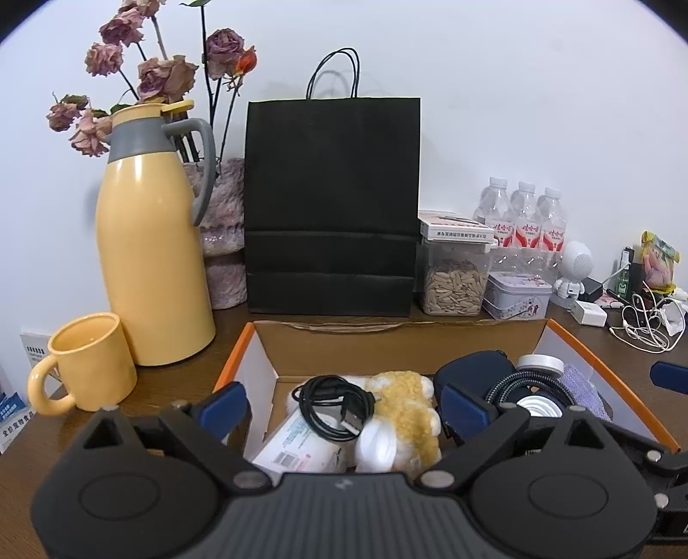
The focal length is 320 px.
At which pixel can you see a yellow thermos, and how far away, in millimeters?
[150,258], 300 millimeters

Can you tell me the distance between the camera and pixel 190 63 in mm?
289

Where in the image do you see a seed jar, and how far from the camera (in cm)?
(456,279), 46.0 cm

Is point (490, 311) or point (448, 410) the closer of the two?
point (448, 410)

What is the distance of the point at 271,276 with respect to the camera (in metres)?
0.470

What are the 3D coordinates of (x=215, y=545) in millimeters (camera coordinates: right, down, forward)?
(-22, 39, 39)

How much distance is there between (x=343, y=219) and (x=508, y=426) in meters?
0.398

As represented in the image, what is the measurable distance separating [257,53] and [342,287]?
1.501 ft

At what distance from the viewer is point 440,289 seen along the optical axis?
468 millimetres

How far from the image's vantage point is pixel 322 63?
0.401 meters

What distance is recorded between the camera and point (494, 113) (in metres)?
0.456

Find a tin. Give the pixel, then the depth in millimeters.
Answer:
(516, 296), 452 millimeters

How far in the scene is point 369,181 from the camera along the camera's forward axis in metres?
0.416

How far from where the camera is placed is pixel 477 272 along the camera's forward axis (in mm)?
455

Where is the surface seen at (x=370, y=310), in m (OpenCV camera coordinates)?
(0.038, 0.000, 0.481)

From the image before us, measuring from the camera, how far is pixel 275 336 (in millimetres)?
306

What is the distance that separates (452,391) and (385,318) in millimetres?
349

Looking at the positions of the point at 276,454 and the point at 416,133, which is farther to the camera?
the point at 416,133

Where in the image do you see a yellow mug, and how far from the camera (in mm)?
(86,365), 236 mm

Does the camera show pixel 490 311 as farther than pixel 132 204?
Yes

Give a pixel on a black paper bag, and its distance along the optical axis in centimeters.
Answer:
[331,206], 43.4 centimeters

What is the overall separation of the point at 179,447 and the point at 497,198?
0.574 meters

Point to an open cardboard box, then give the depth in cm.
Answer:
(387,344), 31.3 cm
